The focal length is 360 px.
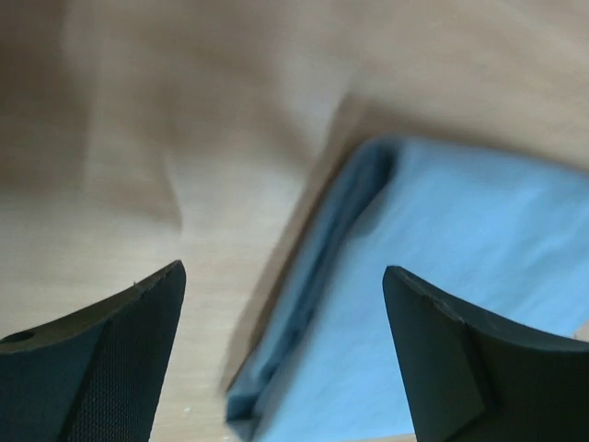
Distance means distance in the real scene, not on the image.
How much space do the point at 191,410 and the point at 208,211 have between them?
16.3 centimetres

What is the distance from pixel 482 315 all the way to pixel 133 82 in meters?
0.129

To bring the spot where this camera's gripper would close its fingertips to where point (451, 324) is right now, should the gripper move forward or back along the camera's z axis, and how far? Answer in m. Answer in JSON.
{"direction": "back", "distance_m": 0.063}

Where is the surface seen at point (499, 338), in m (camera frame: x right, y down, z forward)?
(0.039, 0.022, 0.069)

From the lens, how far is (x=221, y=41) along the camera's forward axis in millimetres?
124

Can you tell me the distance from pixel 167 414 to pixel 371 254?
186mm

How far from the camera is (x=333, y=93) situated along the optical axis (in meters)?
0.147

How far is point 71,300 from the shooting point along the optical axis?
0.167 metres

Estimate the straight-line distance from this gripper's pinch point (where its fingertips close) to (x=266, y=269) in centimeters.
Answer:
4.5

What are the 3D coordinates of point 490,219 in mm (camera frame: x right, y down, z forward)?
(99, -2, 182)

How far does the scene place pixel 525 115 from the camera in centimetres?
18.5

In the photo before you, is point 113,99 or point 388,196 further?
point 388,196

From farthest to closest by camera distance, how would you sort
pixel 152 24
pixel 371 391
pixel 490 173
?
pixel 371 391
pixel 490 173
pixel 152 24

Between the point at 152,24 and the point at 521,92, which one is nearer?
the point at 152,24

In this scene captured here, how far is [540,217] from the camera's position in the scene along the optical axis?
19.9 centimetres

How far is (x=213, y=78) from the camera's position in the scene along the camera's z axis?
131mm

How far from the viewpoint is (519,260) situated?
0.695 feet

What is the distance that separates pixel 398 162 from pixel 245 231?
0.077m

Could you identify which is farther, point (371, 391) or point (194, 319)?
point (371, 391)

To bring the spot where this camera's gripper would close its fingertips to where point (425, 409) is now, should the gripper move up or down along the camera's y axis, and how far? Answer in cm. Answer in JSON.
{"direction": "down", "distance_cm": 3.5}

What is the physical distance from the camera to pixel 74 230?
5.83 inches

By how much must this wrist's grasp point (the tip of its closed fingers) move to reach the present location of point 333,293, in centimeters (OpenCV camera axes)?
(2.1, 1.4, 1.7)

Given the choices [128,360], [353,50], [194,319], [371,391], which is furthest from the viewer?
[371,391]

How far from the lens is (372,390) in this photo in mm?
222

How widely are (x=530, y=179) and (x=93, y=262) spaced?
213mm

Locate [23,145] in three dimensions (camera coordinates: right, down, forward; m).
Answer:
(-0.094, -0.027, 0.124)

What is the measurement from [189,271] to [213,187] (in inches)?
1.89
